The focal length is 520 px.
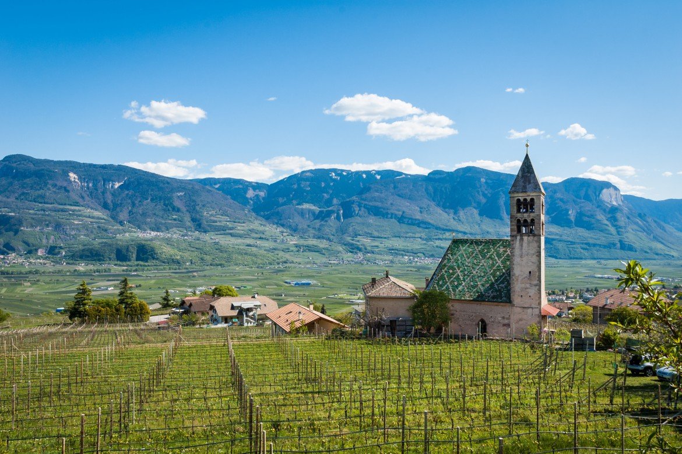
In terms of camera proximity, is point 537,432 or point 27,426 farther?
point 27,426

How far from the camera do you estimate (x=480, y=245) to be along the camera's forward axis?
53781 millimetres

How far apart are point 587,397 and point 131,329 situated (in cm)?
5422

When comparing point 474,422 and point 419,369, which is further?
point 419,369

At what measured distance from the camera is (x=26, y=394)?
27266 mm

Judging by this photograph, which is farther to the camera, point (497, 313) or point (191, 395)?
point (497, 313)

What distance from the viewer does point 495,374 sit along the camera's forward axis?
29.5m

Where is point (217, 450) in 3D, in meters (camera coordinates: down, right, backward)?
(7.45, -4.13, -17.48)

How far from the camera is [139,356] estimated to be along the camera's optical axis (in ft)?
137

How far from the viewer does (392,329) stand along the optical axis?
175 feet

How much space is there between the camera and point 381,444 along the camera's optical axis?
16.6 metres

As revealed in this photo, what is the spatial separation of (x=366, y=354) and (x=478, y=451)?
2186cm

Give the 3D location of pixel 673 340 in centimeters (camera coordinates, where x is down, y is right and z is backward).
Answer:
(179, 526, -830)

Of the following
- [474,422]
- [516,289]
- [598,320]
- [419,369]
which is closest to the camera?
[474,422]

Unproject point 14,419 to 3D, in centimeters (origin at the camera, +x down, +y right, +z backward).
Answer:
(777, -1318, -2116)

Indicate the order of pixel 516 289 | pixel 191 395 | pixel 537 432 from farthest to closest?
pixel 516 289
pixel 191 395
pixel 537 432

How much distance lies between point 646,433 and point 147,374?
2524 cm

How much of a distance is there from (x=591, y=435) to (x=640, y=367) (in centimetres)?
1238

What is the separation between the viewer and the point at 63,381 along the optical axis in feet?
101

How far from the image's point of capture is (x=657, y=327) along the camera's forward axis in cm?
896

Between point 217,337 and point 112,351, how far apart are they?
12397mm

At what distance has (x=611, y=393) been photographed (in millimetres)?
22031

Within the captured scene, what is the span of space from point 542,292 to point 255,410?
3369 cm
